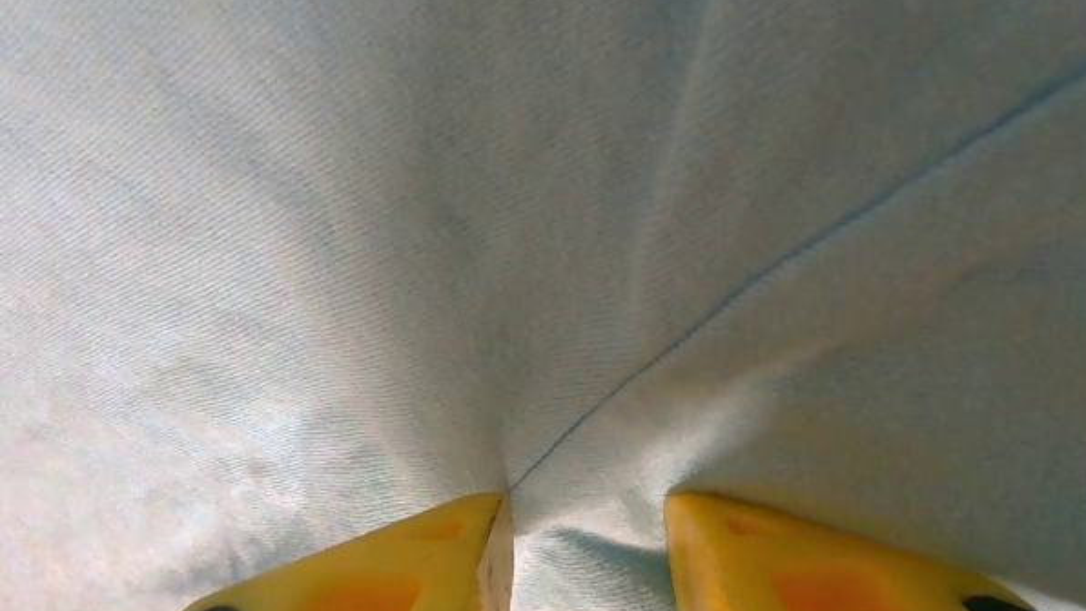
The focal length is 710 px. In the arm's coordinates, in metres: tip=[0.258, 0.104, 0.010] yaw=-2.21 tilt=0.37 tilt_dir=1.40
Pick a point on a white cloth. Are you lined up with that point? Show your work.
White cloth: at (589, 165)
Where the gripper would land: (597, 522)
Offset right in the image ≈ 0.001 m
Offset up in the image ≈ 0.053 m
Image right, in the arm's axes = (cos(yaw), sin(yaw)) = (cos(-2.21), sin(-2.21)) = (-0.597, -0.803)
Image up, in the arm's axes = (-sin(yaw), cos(yaw)) = (0.803, -0.597)
Move = offset right × image right + offset up × image up = 0.001 × (-0.597, -0.803) + 0.053 × (0.803, -0.597) = (0.042, -0.032) m
Target = tip + move = (0.258, 0.104) + (0.042, -0.032) = (0.300, 0.072) m
Length of the move = √(0.042² + (-0.032)²) = 0.053 m
Lined up (within 0.02 m)? 0.053 ≥ 0.02, so no
